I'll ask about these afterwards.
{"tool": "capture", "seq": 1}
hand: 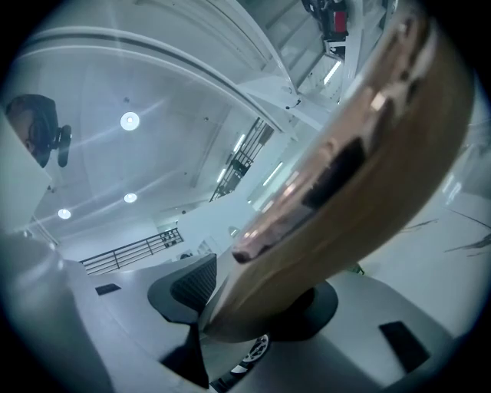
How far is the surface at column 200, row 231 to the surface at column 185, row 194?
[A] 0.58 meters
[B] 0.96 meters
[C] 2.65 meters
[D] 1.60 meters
[C] 2.65 meters

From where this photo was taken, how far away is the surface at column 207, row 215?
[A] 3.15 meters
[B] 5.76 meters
[A] 3.15 meters

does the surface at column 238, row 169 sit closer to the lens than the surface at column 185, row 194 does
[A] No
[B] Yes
[B] Yes

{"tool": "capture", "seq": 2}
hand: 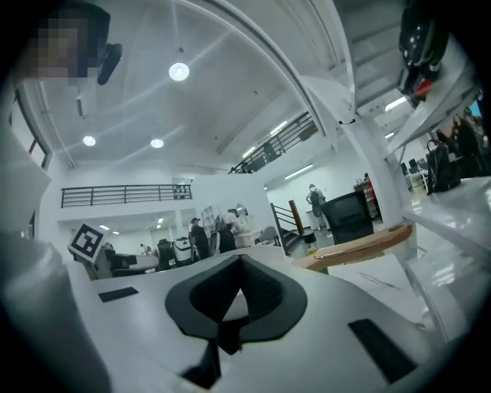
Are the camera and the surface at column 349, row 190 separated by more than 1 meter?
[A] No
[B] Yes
[B] Yes

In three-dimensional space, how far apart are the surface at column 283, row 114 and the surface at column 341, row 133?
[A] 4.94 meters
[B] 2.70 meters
[B] 2.70 meters

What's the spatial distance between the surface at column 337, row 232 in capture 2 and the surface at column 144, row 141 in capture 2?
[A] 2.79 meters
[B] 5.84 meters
[B] 5.84 meters

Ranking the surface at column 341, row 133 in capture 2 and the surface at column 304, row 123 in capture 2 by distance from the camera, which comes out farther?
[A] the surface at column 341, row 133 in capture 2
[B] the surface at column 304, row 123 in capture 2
[B] the surface at column 304, row 123 in capture 2

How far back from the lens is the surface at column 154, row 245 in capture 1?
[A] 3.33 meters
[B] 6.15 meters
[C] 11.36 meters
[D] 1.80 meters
[A] 3.33 meters

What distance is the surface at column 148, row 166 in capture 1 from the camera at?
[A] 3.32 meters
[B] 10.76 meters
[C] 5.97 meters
[A] 3.32 meters

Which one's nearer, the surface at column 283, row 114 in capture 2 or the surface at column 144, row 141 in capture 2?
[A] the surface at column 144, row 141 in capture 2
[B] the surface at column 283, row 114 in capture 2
[A] the surface at column 144, row 141 in capture 2

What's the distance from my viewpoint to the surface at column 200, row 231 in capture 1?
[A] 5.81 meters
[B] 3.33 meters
[B] 3.33 meters

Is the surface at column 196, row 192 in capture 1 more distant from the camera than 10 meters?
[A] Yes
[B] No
[B] No

